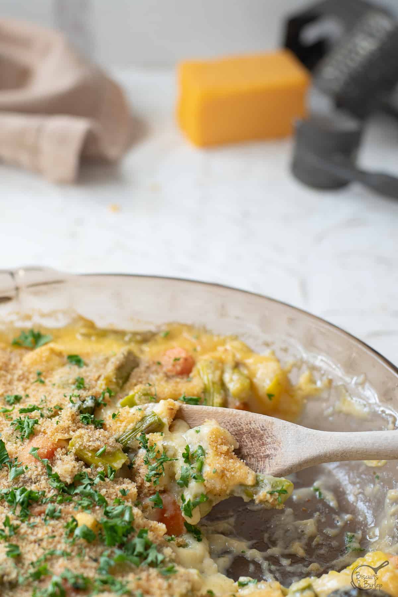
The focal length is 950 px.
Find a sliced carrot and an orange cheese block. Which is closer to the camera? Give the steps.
Sliced carrot: at (42, 447), depth ≈ 37.0 cm
Orange cheese block: at (241, 98), depth ≈ 65.1 cm
Compare the depths: 37.0 < 65.1
Answer: sliced carrot
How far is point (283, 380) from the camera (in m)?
0.420
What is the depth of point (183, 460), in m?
0.372
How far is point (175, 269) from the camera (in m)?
0.547
